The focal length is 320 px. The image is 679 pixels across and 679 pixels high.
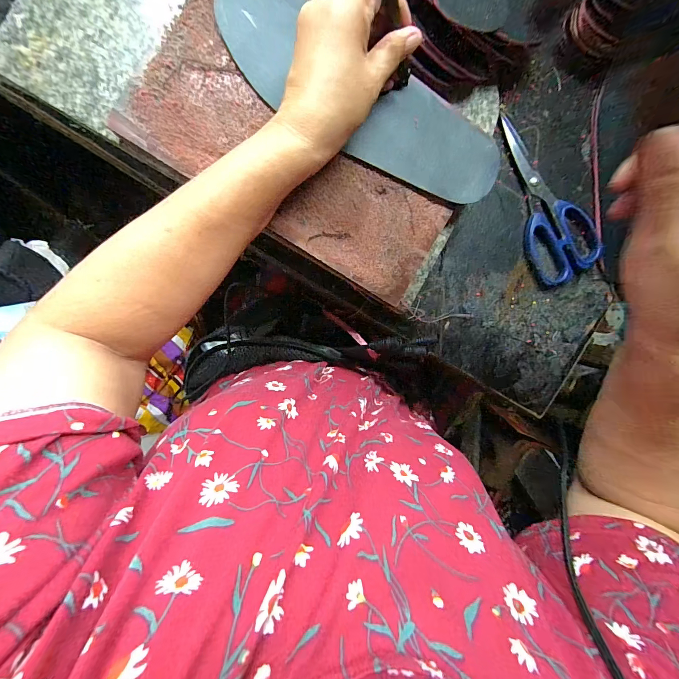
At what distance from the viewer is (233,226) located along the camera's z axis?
0.228m

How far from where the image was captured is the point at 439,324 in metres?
0.346

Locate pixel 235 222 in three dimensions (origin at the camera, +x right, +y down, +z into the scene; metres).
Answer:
(-0.075, -0.084, 0.226)

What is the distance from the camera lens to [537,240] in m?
0.353

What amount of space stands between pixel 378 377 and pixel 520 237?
218 mm

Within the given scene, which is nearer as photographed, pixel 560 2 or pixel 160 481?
pixel 160 481

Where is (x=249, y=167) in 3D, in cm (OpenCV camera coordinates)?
(-6.2, -11.8, 21.4)

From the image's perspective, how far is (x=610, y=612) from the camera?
0.202m

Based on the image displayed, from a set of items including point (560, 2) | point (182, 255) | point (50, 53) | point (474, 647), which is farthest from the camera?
point (560, 2)

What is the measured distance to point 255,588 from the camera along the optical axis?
140mm

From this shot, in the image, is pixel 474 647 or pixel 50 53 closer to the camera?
pixel 474 647

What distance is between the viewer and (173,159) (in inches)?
9.94

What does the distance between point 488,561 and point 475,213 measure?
0.308 m

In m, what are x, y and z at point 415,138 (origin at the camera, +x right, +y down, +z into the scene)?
(0.067, -0.180, 0.283)

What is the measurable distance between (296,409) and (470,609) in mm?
156

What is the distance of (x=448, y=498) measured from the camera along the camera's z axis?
232mm

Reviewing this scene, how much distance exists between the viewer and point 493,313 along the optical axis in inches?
13.93

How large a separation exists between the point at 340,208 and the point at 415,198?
2.74 inches

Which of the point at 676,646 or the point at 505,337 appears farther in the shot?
the point at 505,337

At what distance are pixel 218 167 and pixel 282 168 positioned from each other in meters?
0.045

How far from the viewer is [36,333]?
0.189 meters

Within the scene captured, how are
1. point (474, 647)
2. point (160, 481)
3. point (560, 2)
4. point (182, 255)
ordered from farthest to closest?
point (560, 2) > point (182, 255) > point (160, 481) > point (474, 647)

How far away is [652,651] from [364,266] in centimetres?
29.4
